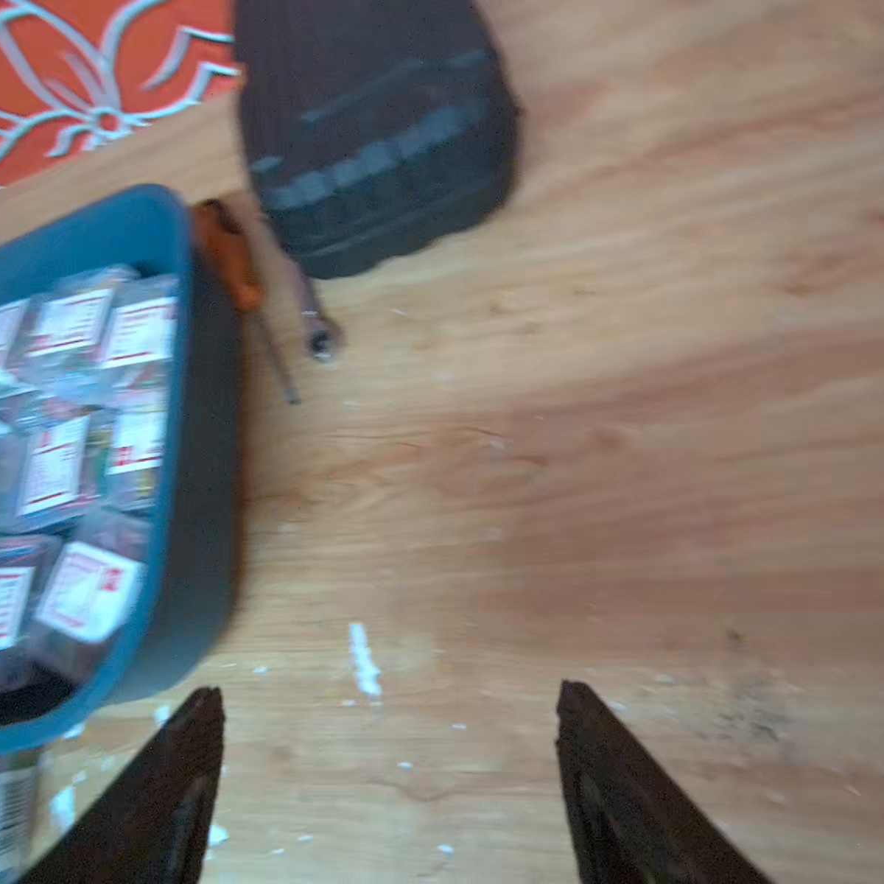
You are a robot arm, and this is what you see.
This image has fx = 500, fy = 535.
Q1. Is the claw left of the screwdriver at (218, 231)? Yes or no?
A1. no

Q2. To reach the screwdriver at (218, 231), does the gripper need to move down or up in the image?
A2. up

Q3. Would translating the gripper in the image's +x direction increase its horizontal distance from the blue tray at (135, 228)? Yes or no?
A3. yes

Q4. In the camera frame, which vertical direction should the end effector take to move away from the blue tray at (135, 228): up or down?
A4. down

